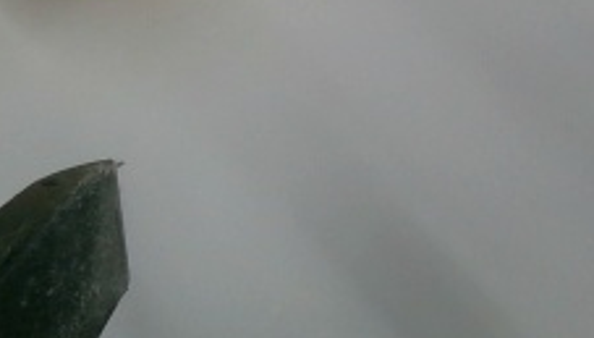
**What's the spatial distance between the spot at pixel column 566, row 208 and the spot at pixel column 299, row 79, in meters?**
0.086

**What's the spatial distance between the spot at pixel column 383, row 184 and the spot at pixel column 134, row 286, in meters?**
0.074

**What's the spatial distance between the spot at pixel column 357, row 113 and the spot at pixel column 506, row 137, in meters?**
0.044

**Find out if the spot at pixel column 383, row 184 is farther than 0.3 metres from the camera
Yes or no?**
No

**So how far away from us is the spot at pixel column 286, row 56 in this picture, in meters?**
0.175

